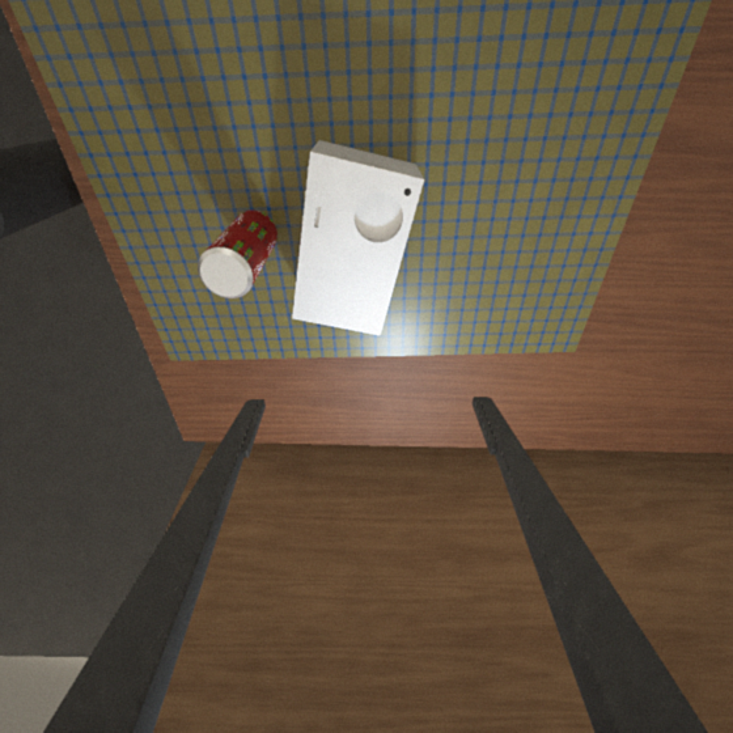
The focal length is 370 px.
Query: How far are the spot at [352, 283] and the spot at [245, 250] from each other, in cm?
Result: 12.1 centimeters.
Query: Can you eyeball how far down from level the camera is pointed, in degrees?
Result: 52°.
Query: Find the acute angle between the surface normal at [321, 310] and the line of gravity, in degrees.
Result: 0°.
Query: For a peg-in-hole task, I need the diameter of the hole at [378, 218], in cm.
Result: 5.0 centimeters.
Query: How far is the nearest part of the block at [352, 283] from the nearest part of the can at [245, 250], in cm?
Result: 3.7 centimeters.
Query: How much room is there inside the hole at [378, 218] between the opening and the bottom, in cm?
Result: 1.1 centimeters.
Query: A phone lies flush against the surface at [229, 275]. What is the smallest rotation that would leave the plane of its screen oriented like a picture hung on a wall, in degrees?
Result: 90°.
